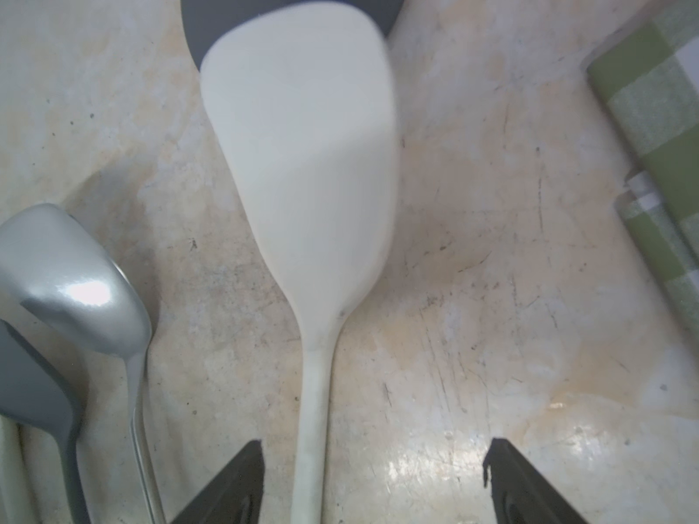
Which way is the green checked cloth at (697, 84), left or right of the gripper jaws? I'm going with right.
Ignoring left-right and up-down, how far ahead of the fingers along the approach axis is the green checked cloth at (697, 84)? I'd say 5 centimetres.
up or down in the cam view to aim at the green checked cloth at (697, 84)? Go up to aim at the green checked cloth at (697, 84).
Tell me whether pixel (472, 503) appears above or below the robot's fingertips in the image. Pixel (472, 503) appears below the robot's fingertips in the image.
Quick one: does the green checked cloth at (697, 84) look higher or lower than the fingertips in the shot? In the shot, the green checked cloth at (697, 84) appears higher than the fingertips.
